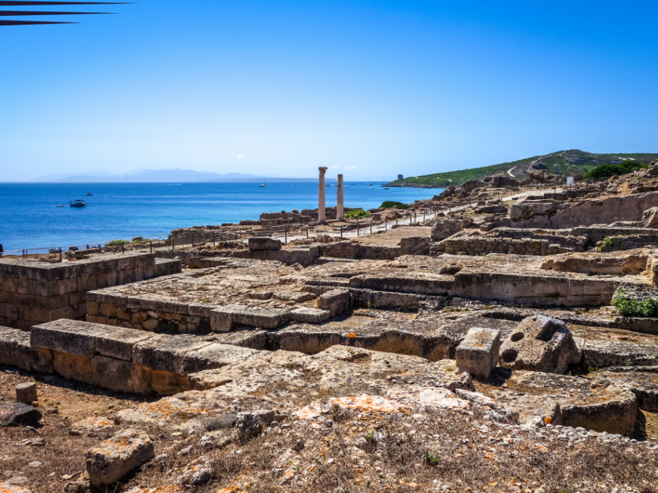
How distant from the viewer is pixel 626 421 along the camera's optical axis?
4560 mm

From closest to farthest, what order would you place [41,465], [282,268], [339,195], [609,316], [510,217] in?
1. [41,465]
2. [609,316]
3. [282,268]
4. [510,217]
5. [339,195]

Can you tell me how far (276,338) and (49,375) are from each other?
3163 mm

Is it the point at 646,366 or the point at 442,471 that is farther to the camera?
the point at 646,366

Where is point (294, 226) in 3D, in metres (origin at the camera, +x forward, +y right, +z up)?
(29.14, -2.02, 1.18)

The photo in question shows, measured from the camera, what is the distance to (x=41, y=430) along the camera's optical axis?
4870 mm

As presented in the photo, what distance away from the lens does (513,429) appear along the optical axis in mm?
3715

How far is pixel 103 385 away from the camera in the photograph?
21.6ft

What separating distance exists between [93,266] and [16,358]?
346 centimetres

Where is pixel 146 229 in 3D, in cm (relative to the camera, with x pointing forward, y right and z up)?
(6002, -2187, 200)

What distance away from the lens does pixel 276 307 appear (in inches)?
336

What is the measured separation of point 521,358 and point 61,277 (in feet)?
28.0

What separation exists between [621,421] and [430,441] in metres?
2.28

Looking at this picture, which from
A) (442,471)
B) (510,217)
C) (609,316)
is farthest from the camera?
(510,217)

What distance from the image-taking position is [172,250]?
19472 millimetres

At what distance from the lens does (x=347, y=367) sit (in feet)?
17.8

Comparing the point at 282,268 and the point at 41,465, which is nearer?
the point at 41,465

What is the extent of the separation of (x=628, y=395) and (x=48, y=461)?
201 inches

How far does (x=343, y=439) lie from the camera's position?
3.46m

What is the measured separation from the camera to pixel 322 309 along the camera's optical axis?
843cm

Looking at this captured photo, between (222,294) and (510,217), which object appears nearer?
(222,294)

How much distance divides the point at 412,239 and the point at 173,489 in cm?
1463

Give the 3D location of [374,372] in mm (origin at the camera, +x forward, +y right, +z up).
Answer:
(5250, 481, -1334)
